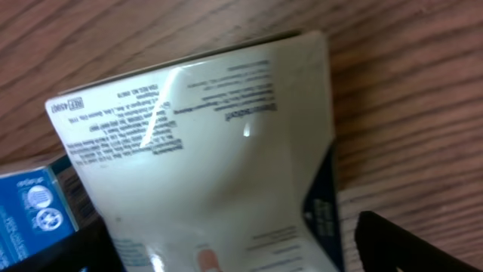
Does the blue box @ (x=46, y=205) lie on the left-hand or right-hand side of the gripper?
left
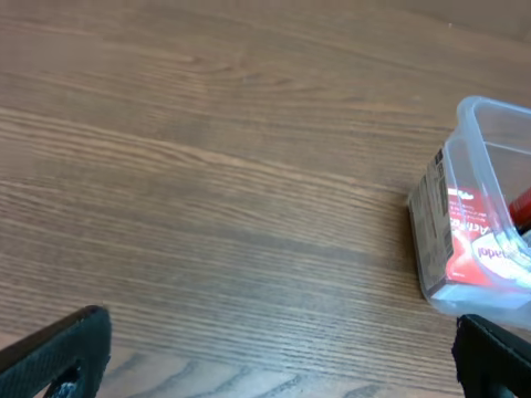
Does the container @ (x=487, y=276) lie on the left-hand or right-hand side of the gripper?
right
